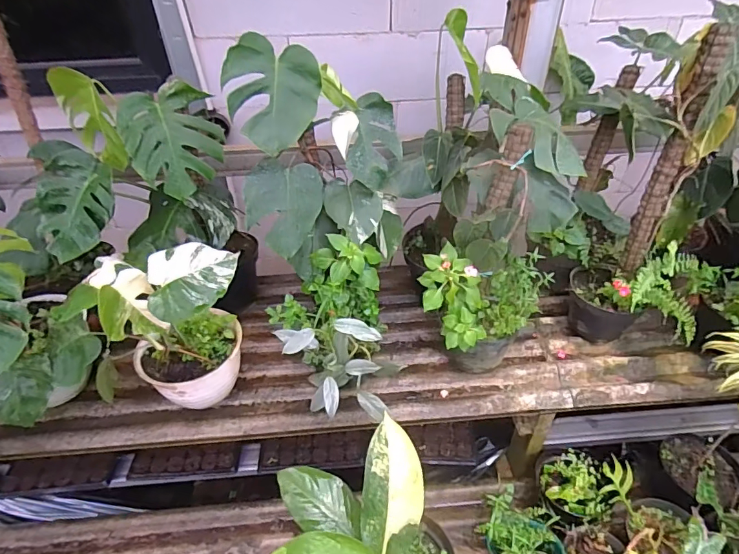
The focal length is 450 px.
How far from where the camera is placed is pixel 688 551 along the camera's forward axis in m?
0.798

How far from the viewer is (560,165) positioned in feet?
2.795

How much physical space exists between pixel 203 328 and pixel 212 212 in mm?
266

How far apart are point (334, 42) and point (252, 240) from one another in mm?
717

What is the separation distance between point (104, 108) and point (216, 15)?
60.3 centimetres

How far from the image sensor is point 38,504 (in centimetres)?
113.9

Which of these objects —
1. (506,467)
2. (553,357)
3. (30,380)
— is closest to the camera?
(30,380)

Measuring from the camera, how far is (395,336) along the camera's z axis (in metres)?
1.134

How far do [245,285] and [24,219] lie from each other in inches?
19.97

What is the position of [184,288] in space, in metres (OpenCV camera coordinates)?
(-0.315, 0.020, 0.758)

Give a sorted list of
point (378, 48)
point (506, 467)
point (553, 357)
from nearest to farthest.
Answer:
point (553, 357) < point (506, 467) < point (378, 48)

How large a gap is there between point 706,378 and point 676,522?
1.042 ft

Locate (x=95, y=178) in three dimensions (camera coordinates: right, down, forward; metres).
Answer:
(-0.576, -0.208, 0.938)

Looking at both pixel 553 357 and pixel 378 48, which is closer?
pixel 553 357

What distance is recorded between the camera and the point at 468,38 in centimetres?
139.2

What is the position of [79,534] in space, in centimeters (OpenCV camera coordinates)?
(-69.9, 62.0, 107.2)

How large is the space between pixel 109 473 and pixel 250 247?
68.2 cm

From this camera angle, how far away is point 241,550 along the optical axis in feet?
3.399

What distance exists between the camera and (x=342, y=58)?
1458 mm

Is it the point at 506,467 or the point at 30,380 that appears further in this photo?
the point at 506,467

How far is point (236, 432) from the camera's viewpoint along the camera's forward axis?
3.109 feet

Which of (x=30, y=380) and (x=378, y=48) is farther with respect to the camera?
(x=378, y=48)

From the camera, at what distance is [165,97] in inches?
37.07
